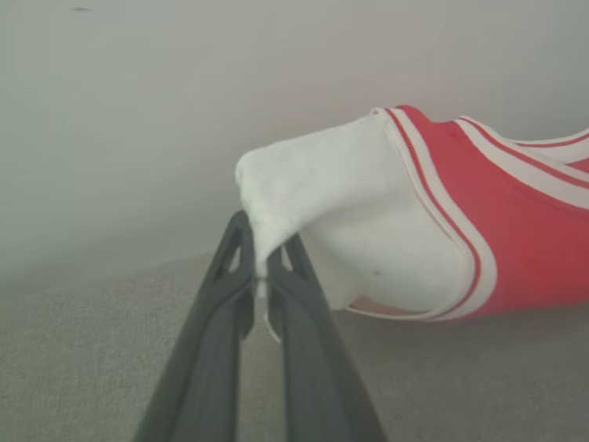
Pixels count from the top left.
Q1. From the pale wall at pixel x=88, y=80, how far is the surface at x=17, y=240 in inches? Round it. Use a full sentence.
A1. In the real scene, the pale wall at pixel x=88, y=80 and the surface at x=17, y=240 are separated by 9 in, point to point.

Q2. In this picture, how far from the camera is the pale wall at pixel x=88, y=80 in inches? Round it. Use a full sentence.
A2. The z-distance from the camera to the pale wall at pixel x=88, y=80 is 13 in.

Q3. What's farther from the viewpoint: the surface at x=279, y=34 or the surface at x=119, y=412? Use a full sentence.
A3. Of the surface at x=279, y=34 and the surface at x=119, y=412, the one with the larger depth is the surface at x=279, y=34.

Q4. distance the surface at x=59, y=375 and the surface at x=50, y=320
(in inches) Round it. Reply in plain English.
A4. Straight-line distance, the surface at x=59, y=375 to the surface at x=50, y=320: 2 in.

Q5. Range to the surface at x=59, y=375 in inches? Round it. Use a full sentence.
A5. The surface at x=59, y=375 has a depth from the camera of 10 in.

Q6. Estimate how far the surface at x=279, y=34 lies from the surface at x=197, y=60 in the physical scene. (in inches) Round it. Use a full sentence.
A6. Going straight from the surface at x=197, y=60 to the surface at x=279, y=34 covers 3 in.

Q7. How far is the surface at x=329, y=52 away from the surface at x=119, y=412 in inches? Round it. Use a full sentence.
A7. Measured in 3D, the distance from the surface at x=329, y=52 to the surface at x=119, y=412 is 14 in.

Q8. Estimate the camera's range to the surface at x=17, y=240. (in inches) Round it. Use a full sentence.
A8. The range from the camera to the surface at x=17, y=240 is 17 in.

